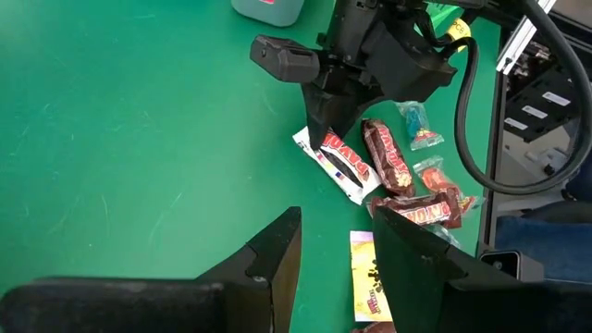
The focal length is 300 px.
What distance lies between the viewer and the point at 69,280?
3.7cm

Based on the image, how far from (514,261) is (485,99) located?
0.240 m

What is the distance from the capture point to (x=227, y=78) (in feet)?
1.112

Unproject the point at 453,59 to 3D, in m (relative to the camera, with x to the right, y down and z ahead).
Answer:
(0.223, -0.158, 0.428)

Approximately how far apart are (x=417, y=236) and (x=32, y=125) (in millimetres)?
346

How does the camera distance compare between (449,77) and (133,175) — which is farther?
(133,175)

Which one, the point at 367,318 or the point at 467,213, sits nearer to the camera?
the point at 367,318

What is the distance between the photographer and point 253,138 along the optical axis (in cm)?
31.4

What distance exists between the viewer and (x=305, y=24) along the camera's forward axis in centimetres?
39.7

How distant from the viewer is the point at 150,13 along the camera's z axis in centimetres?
35.5

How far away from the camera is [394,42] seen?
217 millimetres

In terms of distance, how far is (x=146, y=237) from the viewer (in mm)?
256

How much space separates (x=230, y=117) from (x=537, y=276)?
0.320 m

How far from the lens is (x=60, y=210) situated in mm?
251

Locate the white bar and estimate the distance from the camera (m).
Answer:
[344, 170], 0.302 m

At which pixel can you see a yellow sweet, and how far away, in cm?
(367, 277), 26.7 cm

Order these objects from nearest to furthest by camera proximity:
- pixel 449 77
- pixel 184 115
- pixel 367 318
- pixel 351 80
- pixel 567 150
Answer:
1. pixel 449 77
2. pixel 367 318
3. pixel 351 80
4. pixel 184 115
5. pixel 567 150

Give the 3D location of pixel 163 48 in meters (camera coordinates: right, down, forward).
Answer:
(-0.154, -0.138, 0.339)

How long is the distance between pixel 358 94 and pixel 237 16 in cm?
20.5
